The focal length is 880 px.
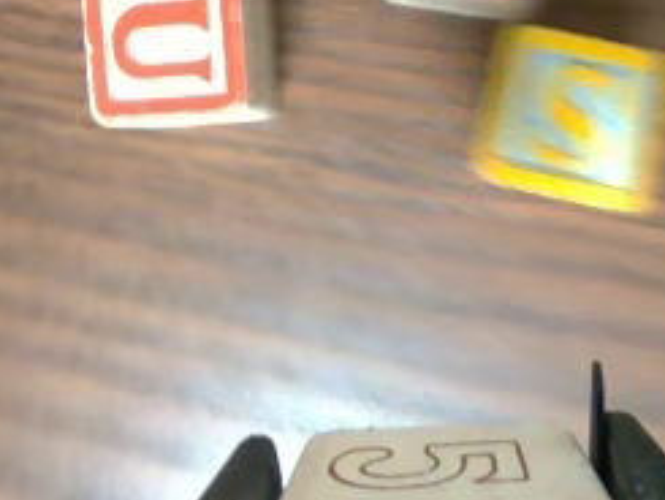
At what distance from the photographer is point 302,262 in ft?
0.664

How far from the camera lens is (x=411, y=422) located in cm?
20.3

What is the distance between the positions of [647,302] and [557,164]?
49mm

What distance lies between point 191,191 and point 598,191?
3.63 inches

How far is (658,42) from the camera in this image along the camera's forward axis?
184 millimetres

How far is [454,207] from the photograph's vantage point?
7.69 inches

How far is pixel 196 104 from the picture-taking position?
0.171 m

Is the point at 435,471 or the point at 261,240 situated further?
the point at 261,240

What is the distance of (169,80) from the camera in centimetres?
17.1

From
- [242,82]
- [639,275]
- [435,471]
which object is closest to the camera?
[435,471]

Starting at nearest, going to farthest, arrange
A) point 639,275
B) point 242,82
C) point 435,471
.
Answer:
point 435,471 → point 242,82 → point 639,275

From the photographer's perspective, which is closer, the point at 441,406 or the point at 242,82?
the point at 242,82

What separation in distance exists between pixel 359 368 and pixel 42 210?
0.082 metres

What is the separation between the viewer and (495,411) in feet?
0.655

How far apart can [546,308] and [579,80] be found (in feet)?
0.187

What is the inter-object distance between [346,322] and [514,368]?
0.039 meters

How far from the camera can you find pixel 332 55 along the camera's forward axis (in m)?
0.195

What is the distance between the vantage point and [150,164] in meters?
0.205

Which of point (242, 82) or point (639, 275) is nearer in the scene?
point (242, 82)

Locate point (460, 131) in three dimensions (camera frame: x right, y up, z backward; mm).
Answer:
(29, 26, -193)

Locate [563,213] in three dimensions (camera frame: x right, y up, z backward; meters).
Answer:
(0.052, 0.008, -0.192)

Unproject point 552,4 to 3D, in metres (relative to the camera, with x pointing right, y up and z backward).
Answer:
(0.048, 0.054, -0.186)

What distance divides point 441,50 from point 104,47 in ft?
0.232
